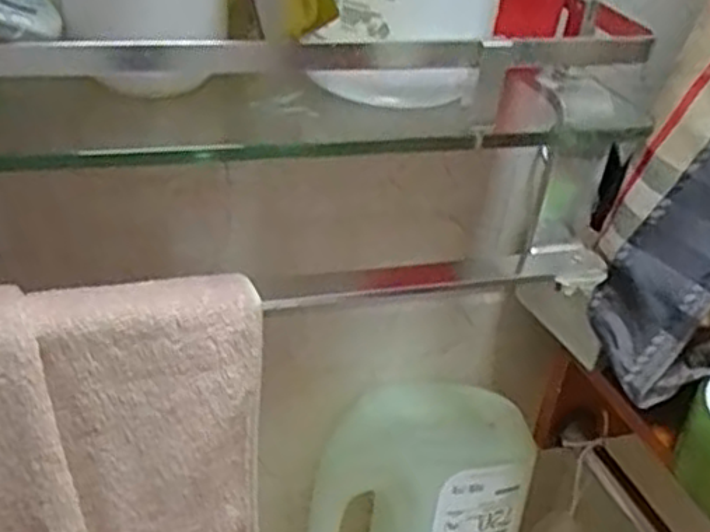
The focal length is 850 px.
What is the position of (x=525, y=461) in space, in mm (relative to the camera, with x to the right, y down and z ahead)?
(126, 146, 625)

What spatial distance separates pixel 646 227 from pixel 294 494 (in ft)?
1.211

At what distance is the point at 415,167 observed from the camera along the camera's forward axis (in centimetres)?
55.8

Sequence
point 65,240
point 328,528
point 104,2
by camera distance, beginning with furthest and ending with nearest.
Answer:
1. point 328,528
2. point 65,240
3. point 104,2

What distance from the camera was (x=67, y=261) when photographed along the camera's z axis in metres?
0.514

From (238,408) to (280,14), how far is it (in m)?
0.188

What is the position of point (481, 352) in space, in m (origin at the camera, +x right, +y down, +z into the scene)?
(0.098, 0.070, 0.674)

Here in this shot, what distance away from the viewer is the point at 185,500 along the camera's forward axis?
0.448 meters

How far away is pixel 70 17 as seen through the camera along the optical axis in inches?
14.56

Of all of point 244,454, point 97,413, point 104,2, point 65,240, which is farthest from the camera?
point 65,240

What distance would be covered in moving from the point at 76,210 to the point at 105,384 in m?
0.124

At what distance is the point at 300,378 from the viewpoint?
0.631 meters

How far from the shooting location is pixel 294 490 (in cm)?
69.2

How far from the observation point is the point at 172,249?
0.533 meters

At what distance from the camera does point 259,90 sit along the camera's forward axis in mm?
384

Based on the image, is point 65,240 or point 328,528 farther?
point 328,528

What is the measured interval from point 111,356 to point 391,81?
0.582 feet

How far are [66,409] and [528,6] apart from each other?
29.8 cm

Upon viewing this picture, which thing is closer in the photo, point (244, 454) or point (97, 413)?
point (97, 413)

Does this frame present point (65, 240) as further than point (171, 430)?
Yes

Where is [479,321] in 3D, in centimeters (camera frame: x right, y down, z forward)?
(9.4, 4.5, 65.6)

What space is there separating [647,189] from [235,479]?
10.79 inches

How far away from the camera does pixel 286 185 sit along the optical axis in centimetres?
52.3
